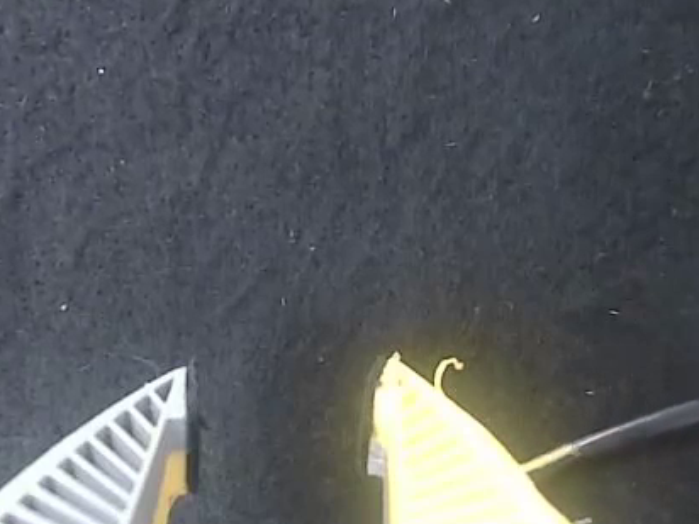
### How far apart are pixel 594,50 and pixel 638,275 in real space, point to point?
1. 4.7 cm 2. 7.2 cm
1.

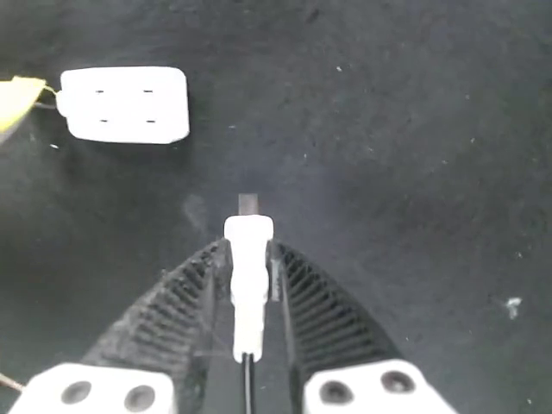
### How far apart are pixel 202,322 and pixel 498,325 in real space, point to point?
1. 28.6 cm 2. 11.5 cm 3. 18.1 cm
3.

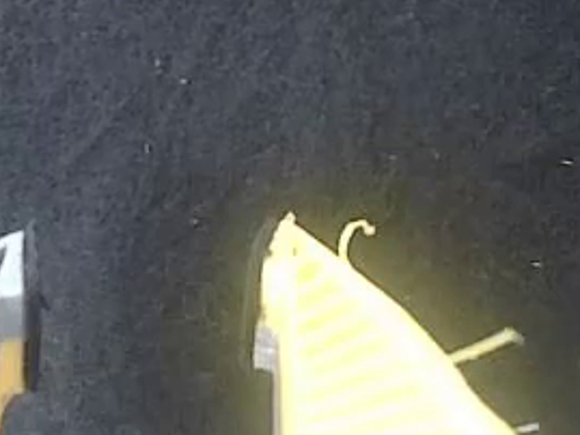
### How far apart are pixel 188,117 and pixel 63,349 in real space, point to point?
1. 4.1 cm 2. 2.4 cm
1.

